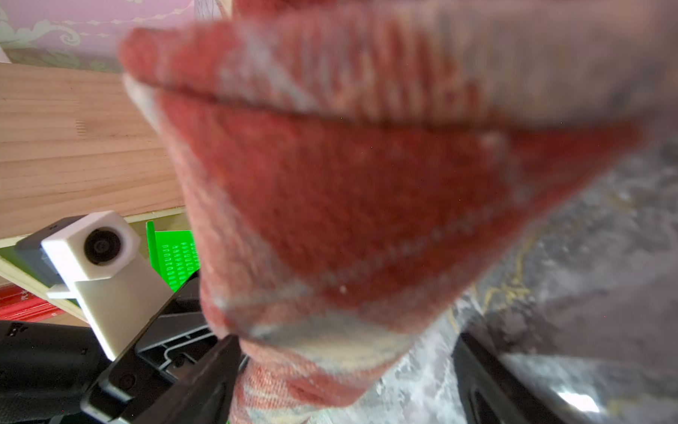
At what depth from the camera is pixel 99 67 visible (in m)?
0.349

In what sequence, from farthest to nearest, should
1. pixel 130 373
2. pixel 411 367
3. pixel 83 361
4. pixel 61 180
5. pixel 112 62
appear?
pixel 112 62, pixel 61 180, pixel 83 361, pixel 130 373, pixel 411 367

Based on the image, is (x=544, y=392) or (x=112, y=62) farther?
(x=112, y=62)

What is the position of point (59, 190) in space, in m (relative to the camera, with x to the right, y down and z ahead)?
(-0.272, -0.020, 0.249)

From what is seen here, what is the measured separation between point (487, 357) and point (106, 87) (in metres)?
0.450

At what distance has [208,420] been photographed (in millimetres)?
82

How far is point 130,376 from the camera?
168 mm

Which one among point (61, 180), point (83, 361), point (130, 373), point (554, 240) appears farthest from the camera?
point (61, 180)

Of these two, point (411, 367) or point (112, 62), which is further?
point (112, 62)

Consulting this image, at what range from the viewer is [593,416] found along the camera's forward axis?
70 mm

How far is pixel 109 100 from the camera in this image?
309 millimetres

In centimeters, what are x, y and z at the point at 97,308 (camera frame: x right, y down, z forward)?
(-16.2, 6.0, 17.4)

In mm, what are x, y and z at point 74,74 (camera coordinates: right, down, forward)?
(-318, -154, 304)

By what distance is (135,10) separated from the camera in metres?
0.309

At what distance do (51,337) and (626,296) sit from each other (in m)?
0.324

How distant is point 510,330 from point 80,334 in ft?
0.981

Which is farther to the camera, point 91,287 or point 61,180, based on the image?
point 61,180

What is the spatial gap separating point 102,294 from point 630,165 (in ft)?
0.874

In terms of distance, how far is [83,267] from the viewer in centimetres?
16.4

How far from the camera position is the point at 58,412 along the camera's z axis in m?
0.196

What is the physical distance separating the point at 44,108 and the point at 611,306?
45.6 cm

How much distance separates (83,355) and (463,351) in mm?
273

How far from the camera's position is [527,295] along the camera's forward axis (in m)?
0.077
